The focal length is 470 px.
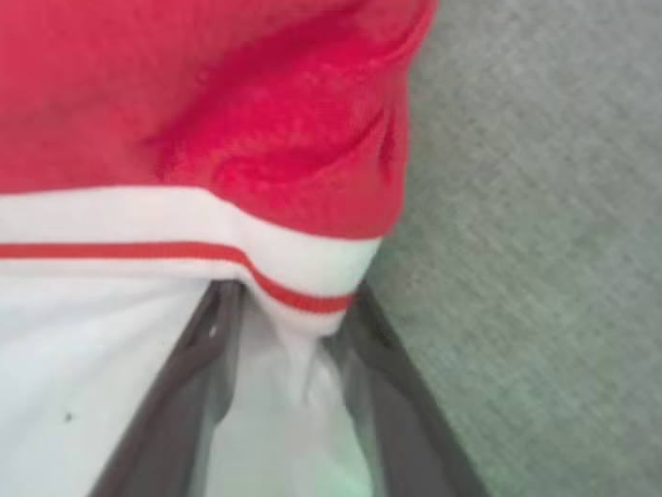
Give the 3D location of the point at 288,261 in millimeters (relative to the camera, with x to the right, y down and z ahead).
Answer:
(-8, 2, 87)

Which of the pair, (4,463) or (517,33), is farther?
(4,463)

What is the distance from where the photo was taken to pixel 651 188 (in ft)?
0.28

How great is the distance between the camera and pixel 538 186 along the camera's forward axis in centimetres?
8.4

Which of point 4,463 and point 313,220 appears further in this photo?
point 4,463

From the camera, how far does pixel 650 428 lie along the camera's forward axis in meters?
0.10

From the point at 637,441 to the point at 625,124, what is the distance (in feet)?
0.20

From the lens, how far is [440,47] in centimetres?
8.0

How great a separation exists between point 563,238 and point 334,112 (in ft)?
0.15

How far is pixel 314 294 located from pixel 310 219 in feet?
0.05

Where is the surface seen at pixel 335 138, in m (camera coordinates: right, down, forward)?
(0.001, -0.020, 0.085)

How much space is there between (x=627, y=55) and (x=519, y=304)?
45mm

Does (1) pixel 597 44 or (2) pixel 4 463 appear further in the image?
(2) pixel 4 463

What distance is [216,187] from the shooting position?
9.0 cm

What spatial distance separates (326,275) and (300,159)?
0.072 ft

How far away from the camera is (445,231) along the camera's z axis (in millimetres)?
85

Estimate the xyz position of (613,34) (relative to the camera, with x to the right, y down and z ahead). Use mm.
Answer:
(46, -35, 80)

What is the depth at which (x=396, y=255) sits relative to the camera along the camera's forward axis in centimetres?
8.6

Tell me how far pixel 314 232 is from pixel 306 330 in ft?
0.07

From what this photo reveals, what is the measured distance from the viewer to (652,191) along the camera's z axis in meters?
0.09

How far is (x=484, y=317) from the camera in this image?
0.09 m
